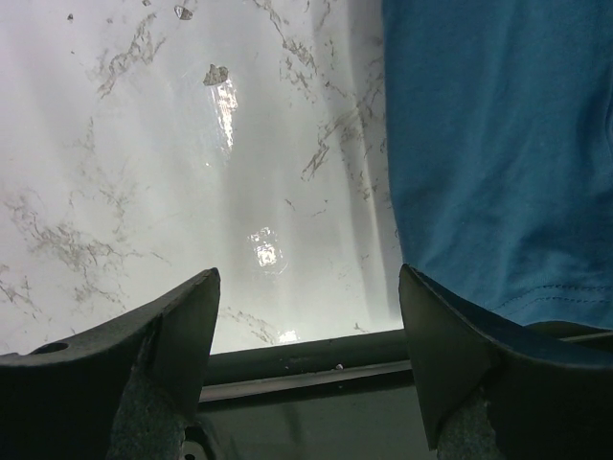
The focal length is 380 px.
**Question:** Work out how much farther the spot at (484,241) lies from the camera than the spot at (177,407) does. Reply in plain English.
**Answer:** Approximately 7cm.

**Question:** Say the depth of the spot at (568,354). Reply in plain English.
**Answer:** Roughly 7cm from the viewpoint.

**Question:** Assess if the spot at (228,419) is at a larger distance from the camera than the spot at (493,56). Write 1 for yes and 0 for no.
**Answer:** 1

